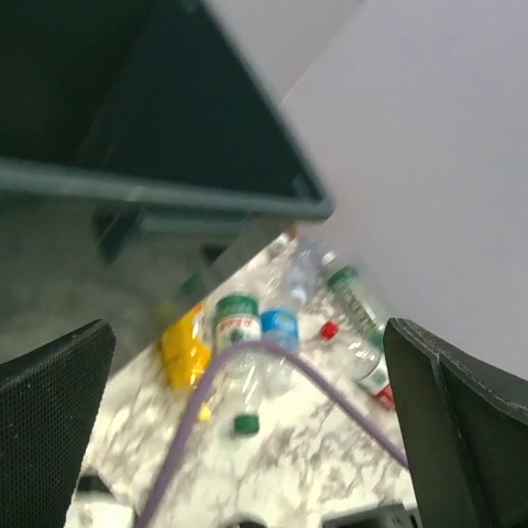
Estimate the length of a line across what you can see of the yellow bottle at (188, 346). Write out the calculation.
True size ≈ 5.8 cm
Endpoints: (160, 352), (205, 344)
Size in the image = √((205 - 160)² + (352 - 344)²) = 46 px
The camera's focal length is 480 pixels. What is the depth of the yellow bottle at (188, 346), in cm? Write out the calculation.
Depth = focal length × true size / size in the image = 480 × 5.8 / 46 = 60.5 cm
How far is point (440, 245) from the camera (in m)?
0.86
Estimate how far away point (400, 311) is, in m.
0.92
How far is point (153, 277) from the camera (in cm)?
34.4
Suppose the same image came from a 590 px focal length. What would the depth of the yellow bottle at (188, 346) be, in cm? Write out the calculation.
Depth = focal length × true size / size in the image = 590 × 5.8 / 46 = 74.4 cm
